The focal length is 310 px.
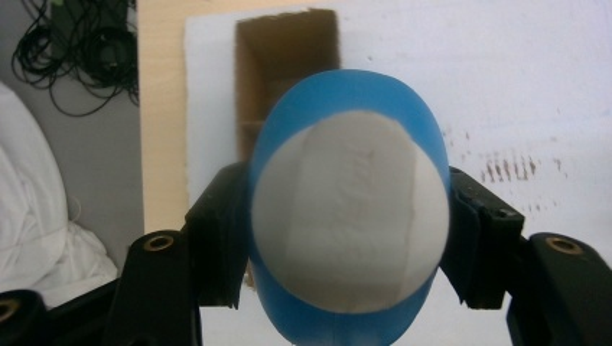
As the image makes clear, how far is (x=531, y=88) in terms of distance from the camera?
424mm

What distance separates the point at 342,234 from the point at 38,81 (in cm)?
164.5

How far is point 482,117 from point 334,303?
440mm

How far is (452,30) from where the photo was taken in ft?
1.435

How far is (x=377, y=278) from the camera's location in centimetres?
7.0

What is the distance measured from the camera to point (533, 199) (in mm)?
417

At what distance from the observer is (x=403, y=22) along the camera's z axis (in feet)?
1.457

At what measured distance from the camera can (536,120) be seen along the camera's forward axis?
422 mm

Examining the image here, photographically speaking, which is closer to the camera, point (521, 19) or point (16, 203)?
point (521, 19)

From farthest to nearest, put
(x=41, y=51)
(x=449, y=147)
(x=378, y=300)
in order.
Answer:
1. (x=41, y=51)
2. (x=449, y=147)
3. (x=378, y=300)

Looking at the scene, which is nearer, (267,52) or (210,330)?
(267,52)

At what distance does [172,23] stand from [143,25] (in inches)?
1.93

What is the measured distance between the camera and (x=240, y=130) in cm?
28.8

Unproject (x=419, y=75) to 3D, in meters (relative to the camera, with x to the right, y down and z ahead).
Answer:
(0.158, -0.137, 0.438)

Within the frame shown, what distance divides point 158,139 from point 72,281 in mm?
1021

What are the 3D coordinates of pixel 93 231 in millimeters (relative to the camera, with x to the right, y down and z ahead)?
(-814, 222, 1186)

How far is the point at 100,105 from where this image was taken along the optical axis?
3.984ft
